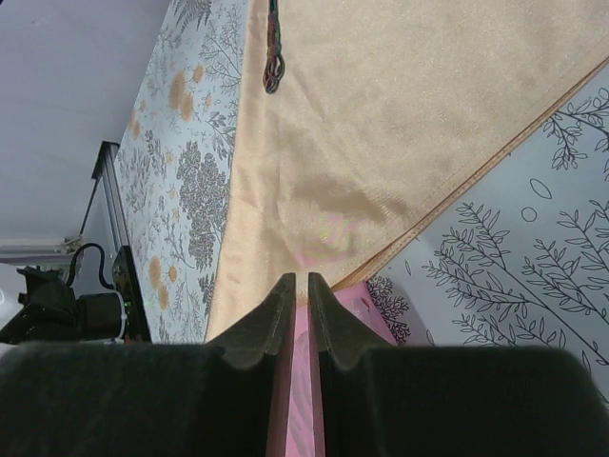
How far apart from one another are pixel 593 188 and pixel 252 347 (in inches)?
5.60

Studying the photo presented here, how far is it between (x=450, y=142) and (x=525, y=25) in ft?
0.184

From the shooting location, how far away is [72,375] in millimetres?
32

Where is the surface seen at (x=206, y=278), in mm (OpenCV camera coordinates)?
(-96, 45, 365)

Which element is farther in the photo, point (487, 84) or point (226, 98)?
point (226, 98)

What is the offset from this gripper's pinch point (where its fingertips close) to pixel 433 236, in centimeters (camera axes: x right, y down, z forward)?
(6.7, -1.7, 4.0)

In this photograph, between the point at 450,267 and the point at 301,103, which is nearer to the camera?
the point at 450,267

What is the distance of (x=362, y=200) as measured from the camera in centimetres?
22.2

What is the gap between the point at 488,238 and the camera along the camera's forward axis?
0.555 ft

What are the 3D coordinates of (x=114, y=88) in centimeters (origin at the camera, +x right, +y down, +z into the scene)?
(-29.5, -22.4, 57.4)

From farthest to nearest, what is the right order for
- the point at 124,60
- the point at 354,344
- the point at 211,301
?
1. the point at 124,60
2. the point at 211,301
3. the point at 354,344

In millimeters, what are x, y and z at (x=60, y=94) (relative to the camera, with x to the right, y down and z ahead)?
(-366, -207, 554)

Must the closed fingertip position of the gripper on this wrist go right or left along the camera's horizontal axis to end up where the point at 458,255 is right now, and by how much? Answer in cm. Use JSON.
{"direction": "right", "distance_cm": 7.5}

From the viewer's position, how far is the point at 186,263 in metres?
0.399

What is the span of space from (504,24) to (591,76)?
4.6 centimetres

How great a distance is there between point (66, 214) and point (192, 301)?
52.0 cm

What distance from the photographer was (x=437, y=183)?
18.6 centimetres

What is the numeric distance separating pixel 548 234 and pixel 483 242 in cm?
2.6

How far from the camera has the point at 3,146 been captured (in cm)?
58.3

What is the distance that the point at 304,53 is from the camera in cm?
26.8

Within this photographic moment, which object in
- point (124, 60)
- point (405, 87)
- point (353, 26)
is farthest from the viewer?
point (124, 60)

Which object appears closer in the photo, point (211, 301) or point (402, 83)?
point (402, 83)

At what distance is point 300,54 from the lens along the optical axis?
0.891ft

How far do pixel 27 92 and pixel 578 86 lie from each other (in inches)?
25.77

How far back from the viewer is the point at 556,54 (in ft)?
0.493

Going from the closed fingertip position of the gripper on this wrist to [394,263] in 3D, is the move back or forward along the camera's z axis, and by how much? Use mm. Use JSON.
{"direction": "forward", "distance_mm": 57}

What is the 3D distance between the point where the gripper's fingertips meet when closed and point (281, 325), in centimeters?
5.6
